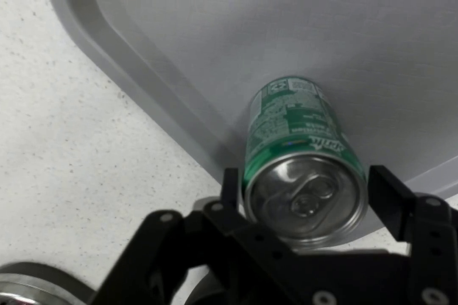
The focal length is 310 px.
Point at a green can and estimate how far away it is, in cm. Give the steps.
Position in the image: (301, 145)
Edge pixels: (244, 162), (360, 162)
Span in the image = 360 - 244 = 116 px
Actual span: about 5.2 cm
Depth = focal length * actual span / span in the image = 310 * 5.2 / 116 = 13.9 cm
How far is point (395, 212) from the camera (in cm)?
13.3
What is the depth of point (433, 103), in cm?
21.9
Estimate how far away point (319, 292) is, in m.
0.070
